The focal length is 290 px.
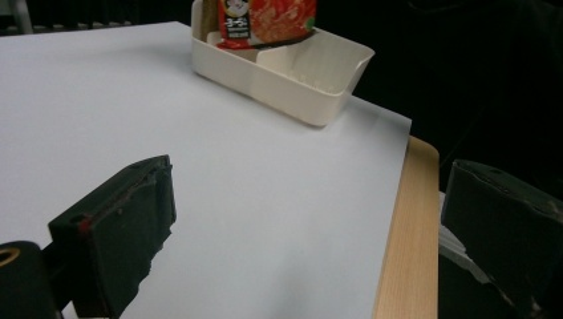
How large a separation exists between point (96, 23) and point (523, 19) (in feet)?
8.335

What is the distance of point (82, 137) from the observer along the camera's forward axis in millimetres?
248

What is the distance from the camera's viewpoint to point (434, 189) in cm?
37.5

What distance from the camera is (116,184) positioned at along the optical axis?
6.9cm

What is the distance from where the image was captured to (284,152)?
0.313 metres

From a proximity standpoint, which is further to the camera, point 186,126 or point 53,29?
point 53,29

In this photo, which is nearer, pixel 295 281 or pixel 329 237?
pixel 295 281

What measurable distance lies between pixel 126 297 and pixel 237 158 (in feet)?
0.713

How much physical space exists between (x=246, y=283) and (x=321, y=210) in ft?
0.323

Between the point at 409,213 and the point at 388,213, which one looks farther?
the point at 409,213

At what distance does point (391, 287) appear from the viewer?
0.763 ft

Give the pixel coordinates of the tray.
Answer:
(312,85)

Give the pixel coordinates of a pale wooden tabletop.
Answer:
(405,253)

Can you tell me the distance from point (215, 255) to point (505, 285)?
161 millimetres

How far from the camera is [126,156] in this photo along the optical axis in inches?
9.62

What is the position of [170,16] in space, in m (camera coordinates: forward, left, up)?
(1.329, 0.515, 0.664)

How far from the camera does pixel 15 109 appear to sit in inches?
10.03

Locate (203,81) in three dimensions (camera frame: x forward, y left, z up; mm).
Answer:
(401, 108, 109)

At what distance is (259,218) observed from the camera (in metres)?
0.228
